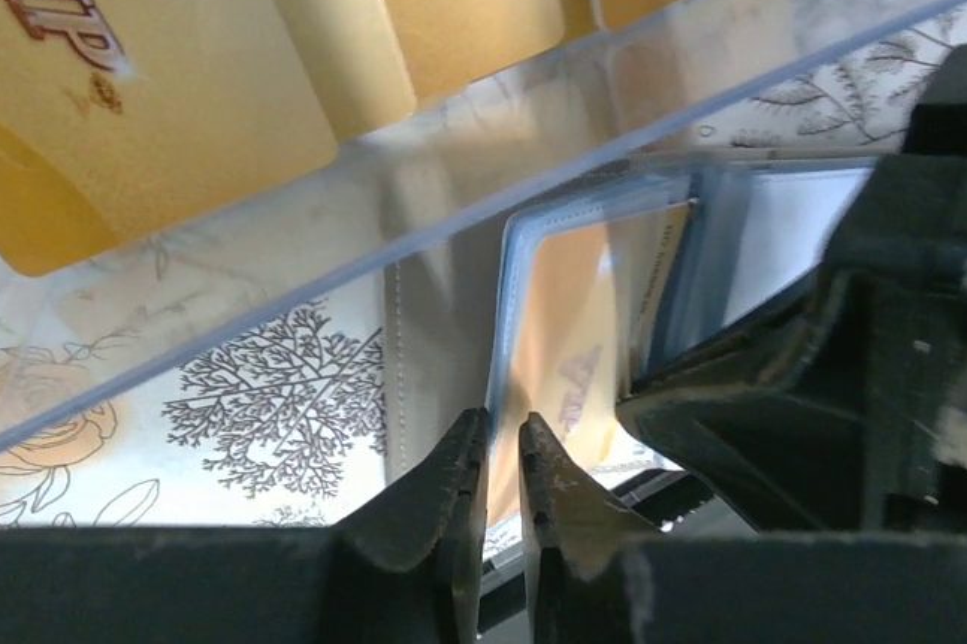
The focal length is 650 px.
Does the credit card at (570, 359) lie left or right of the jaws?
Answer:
My answer: right.
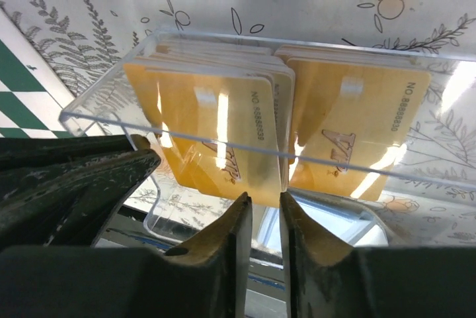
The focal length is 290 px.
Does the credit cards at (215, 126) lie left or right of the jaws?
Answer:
My answer: left.
